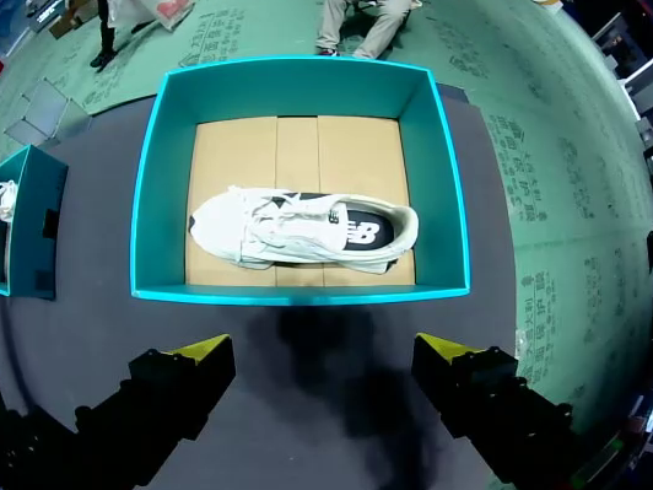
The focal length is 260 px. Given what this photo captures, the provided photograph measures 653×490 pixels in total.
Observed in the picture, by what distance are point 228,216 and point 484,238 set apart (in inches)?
16.60

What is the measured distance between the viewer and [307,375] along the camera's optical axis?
35.7 centimetres

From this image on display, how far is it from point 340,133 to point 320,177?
0.087 meters

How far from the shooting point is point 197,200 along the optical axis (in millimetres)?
367

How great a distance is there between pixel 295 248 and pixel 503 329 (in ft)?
1.385

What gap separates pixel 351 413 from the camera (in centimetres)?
35.3

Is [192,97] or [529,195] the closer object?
[192,97]

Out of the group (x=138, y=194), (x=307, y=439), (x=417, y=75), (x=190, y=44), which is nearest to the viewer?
(x=138, y=194)

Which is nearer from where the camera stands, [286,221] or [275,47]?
[286,221]

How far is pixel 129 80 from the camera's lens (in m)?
1.182

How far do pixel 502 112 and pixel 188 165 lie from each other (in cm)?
203.6

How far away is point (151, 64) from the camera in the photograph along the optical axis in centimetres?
121.5

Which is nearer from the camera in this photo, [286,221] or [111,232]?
[286,221]

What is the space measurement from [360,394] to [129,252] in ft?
1.475

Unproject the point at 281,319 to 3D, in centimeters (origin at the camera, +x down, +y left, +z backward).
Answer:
(10.9, 6.5, -36.5)

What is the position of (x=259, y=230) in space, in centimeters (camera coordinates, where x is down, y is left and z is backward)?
(-1.6, 7.4, -28.2)

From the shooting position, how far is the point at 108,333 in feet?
1.078

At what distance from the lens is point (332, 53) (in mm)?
1196

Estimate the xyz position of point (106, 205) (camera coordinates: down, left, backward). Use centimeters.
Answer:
(-7.5, 41.5, -35.7)

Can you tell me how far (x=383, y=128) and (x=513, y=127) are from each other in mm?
1753

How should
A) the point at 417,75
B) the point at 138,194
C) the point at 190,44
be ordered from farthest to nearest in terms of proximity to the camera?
the point at 190,44, the point at 417,75, the point at 138,194

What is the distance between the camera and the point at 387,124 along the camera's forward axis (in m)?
0.411

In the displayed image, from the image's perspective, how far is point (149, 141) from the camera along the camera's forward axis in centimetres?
23.8
